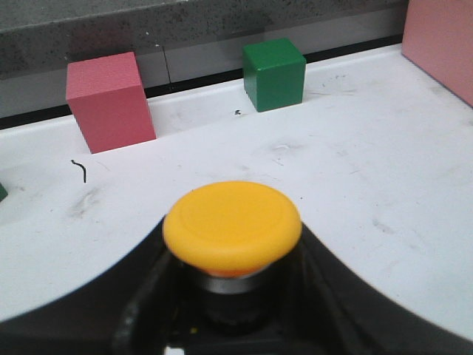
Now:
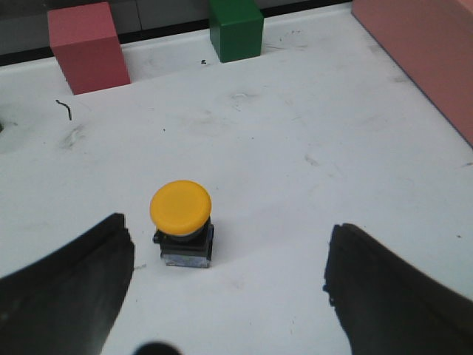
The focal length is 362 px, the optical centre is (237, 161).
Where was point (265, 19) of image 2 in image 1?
[306, 64]
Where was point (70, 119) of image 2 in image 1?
[85, 181]
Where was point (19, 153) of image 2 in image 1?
[22, 223]
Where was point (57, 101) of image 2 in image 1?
[72, 161]
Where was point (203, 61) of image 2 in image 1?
[237, 112]
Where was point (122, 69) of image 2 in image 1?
[146, 123]
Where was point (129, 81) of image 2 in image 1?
[155, 136]
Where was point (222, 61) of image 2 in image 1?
[258, 110]
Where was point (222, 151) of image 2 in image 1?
hidden
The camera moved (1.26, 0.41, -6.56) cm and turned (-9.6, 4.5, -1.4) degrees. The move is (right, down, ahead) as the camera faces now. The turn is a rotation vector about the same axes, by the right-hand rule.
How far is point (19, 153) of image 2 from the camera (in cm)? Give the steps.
In image 1: (22, 223)
Lens distortion: small
With the camera's turn undone = (22, 223) rotated by (9.6, -4.5, 1.4) degrees = (-16, 158)
Parallax in x = -16 - 19 = -35 px
Pixels from centre = -16 - 237 = -253 px
Depth = (focal length * move right - pixels from centre * move ahead) / parallax = (362 * 1.26 - (-253) * (-6.56)) / (-35) = (456.12 - 1659.68) / (-35) = -1203.56 / (-35) = 34.4 cm
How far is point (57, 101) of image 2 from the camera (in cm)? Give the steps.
In image 1: (72, 161)
Lens distortion: small
With the camera's turn undone = (72, 161) rotated by (9.6, -4.5, 1.4) degrees = (34, 94)
Parallax in x = 34 - 57 = -23 px
Pixels from centre = 34 - 237 = -203 px
Depth = (focal length * move right - pixels from centre * move ahead) / parallax = (362 * 1.26 - (-203) * (-6.56)) / (-23) = (456.12 - 1331.68) / (-23) = -875.56 / (-23) = 38.1 cm
